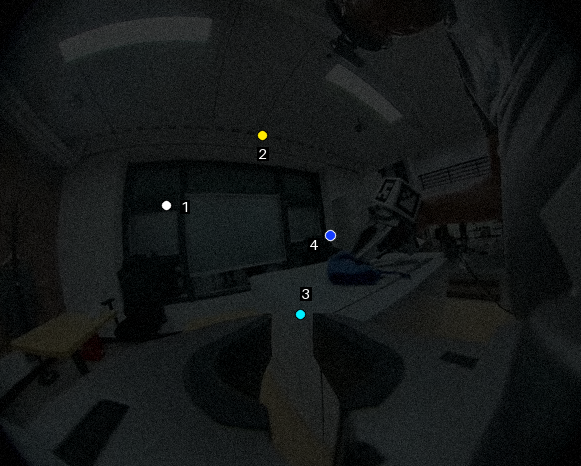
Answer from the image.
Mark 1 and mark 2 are 1.94 m apart.
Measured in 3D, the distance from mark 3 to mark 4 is 3.08 m.
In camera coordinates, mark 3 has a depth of 0.15 m.
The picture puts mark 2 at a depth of 2.34 m.
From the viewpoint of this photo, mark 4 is 3.12 m away.
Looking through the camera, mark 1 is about 1.96 m away.
